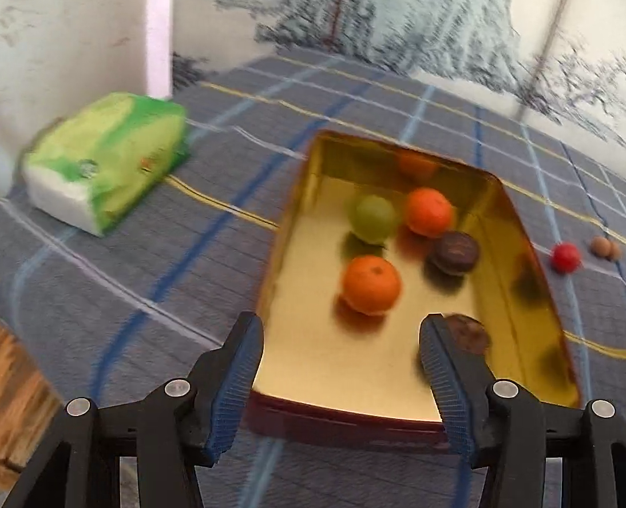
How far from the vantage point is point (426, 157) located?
298mm

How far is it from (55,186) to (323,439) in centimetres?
24.5

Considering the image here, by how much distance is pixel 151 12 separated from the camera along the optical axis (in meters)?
0.787

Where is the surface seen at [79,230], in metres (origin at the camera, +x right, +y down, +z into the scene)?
(-0.185, -0.015, 0.234)

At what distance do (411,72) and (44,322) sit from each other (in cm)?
84.0

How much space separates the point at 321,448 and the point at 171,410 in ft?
0.391

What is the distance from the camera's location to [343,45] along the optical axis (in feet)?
2.430

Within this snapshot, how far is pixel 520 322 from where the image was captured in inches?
8.64

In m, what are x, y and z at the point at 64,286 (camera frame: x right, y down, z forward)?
(-0.172, 0.025, 0.199)

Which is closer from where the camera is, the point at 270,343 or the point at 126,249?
the point at 270,343

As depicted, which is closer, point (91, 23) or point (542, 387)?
point (542, 387)

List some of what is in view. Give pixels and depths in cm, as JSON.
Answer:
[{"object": "pale green round fruit", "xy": [371, 217], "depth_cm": 25.3}]

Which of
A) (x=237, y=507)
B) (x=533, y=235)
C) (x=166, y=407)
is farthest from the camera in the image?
(x=533, y=235)

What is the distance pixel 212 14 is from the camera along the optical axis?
0.762 meters

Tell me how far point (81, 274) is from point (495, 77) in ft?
2.830

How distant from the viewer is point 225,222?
0.268m

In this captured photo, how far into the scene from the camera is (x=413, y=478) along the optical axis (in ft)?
0.503

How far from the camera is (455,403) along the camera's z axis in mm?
78
